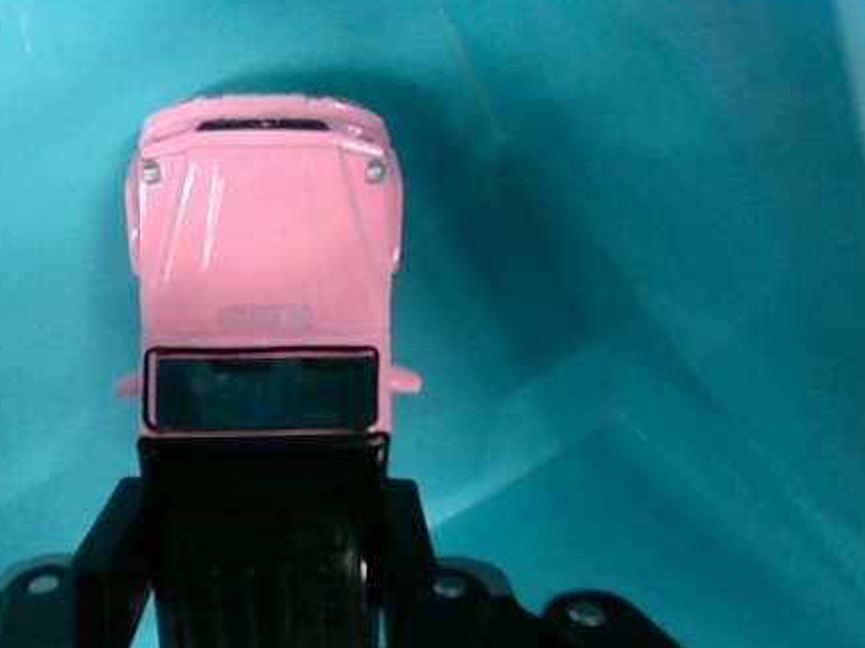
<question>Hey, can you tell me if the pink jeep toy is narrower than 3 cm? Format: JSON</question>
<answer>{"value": false}</answer>
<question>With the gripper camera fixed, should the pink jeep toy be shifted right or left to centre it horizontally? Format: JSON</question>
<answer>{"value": "right"}</answer>
